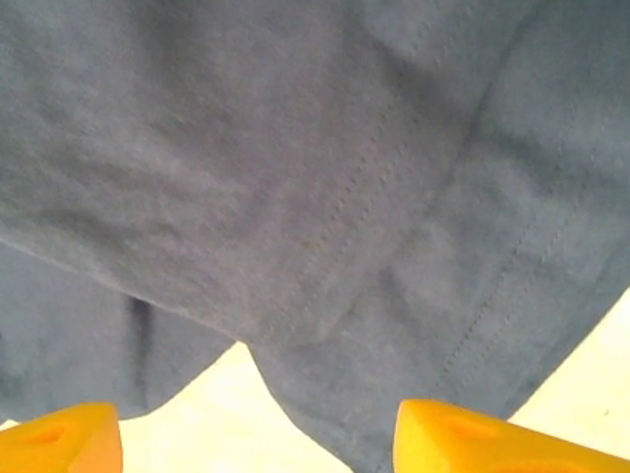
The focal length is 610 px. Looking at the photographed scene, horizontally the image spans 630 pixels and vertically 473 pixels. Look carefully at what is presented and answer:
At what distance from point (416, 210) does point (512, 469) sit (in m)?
0.08

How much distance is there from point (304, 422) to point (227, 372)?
3.7cm

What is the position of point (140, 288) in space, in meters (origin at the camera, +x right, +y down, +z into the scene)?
(-0.047, 0.014, 0.159)

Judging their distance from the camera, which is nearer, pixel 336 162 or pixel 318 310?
pixel 336 162

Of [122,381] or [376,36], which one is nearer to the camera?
[376,36]

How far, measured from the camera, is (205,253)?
0.506ft

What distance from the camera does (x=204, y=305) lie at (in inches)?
6.41

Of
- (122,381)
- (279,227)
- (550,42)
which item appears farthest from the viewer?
(122,381)

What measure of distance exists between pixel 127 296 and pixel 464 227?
0.385 ft

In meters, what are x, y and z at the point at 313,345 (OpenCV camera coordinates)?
(-0.001, 0.034, 0.192)

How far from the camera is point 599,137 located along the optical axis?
0.436 feet

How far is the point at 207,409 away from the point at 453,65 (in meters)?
0.17

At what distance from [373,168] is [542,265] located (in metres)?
0.05

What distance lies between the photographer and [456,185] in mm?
151

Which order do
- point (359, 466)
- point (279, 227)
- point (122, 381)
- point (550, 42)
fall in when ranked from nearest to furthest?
point (550, 42) → point (279, 227) → point (359, 466) → point (122, 381)

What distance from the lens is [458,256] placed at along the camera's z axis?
16.1 cm

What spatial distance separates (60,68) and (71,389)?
16.7 cm

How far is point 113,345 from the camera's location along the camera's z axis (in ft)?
0.75

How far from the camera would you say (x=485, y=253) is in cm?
15.8

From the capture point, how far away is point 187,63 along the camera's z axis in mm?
139

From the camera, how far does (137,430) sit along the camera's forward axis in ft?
0.91

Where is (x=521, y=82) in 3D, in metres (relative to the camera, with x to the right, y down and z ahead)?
(0.044, -0.033, 0.134)

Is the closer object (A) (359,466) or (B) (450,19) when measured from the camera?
(B) (450,19)
